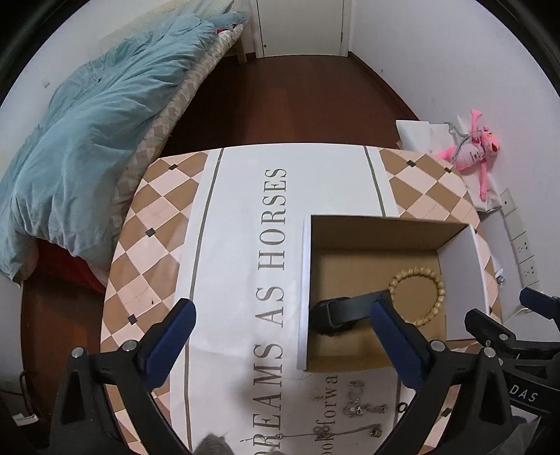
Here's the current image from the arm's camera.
Does the point at (221,286) or the point at (335,114) sit farther from the camera?
Answer:
The point at (335,114)
Do you think the point at (375,310) or the point at (431,99) is closer to the camera?
Answer:
The point at (375,310)
i need the depth for the point at (272,321)
Answer:
20.4 cm
I want to know how far the point at (158,311) is from the camera.
Answer:
21.1 cm
distance from camera to the point at (209,339)?
Answer:
19.7 cm
From the point at (209,339), how far is the point at (158,311)?
Answer:
7.4 cm
